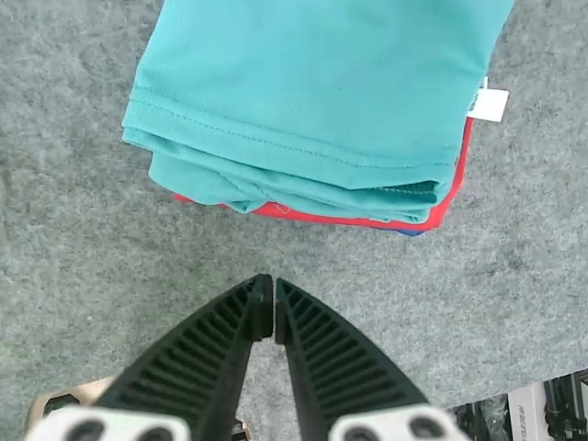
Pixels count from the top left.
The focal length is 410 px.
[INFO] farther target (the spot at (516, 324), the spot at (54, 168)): The spot at (516, 324).
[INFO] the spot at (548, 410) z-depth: 1.185 m.
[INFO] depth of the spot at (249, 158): 0.180 m.
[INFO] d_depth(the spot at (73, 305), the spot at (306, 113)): 0.077 m.
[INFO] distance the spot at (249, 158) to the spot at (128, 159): 0.098 m.
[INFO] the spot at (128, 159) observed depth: 0.240 m.
